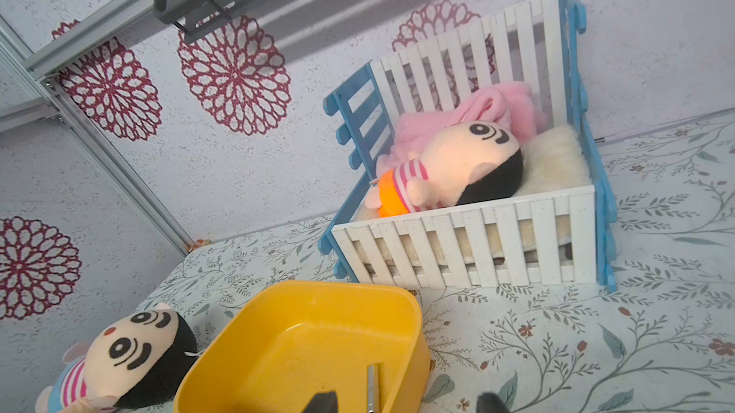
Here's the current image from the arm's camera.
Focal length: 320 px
the plush doll near (126, 372) depth	36.6 centimeters
required jaw opening for the plush doll near (126, 372)	9.0 centimeters
distance camera to the toy crib	41.8 centimeters
